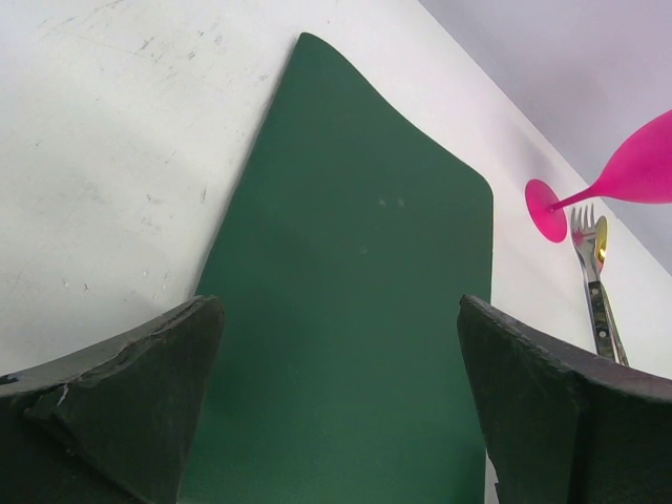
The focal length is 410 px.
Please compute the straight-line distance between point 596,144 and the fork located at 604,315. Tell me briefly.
About 9 in, straight-line.
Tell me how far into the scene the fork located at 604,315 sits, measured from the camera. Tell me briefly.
It's 17 in away.
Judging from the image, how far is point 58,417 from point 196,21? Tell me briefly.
I get 10 in.
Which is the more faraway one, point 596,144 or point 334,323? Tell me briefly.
I think point 596,144.
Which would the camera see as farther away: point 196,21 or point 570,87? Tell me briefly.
Point 570,87, it's more distant.
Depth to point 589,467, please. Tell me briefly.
Roughly 3 in from the viewpoint.
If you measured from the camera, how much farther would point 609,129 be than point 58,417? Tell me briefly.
Point 609,129 is 17 in farther back.
